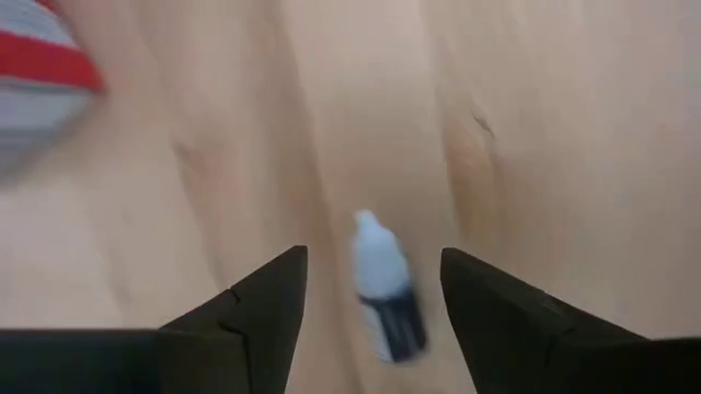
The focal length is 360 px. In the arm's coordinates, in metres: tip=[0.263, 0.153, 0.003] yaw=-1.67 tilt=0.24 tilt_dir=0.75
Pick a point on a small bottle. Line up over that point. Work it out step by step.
Small bottle: at (386, 287)
Spot straight below the gripper: (384, 250)
Error right in the picture ≈ 0.000 m
Error up in the picture ≈ -0.013 m
Picture right, in the arm's axes = (cos(yaw), sin(yaw)) = (cos(-1.67), sin(-1.67)) = (-0.099, -0.995)
Picture up, in the arm's axes = (-sin(yaw), cos(yaw)) = (0.995, -0.099)
Move = error right × picture right + error up × picture up = 0.000 × (-0.099, -0.995) + (-0.013) × (0.995, -0.099) = (-0.013, 0.001) m
Goal = tip + move = (0.263, 0.153) + (-0.013, 0.001) = (0.250, 0.154) m
Length of the move = √((-0.013)² + 0.001²) = 0.013 m
Lined up already (within 0.02 m)? 0.013 < 0.02, so yes
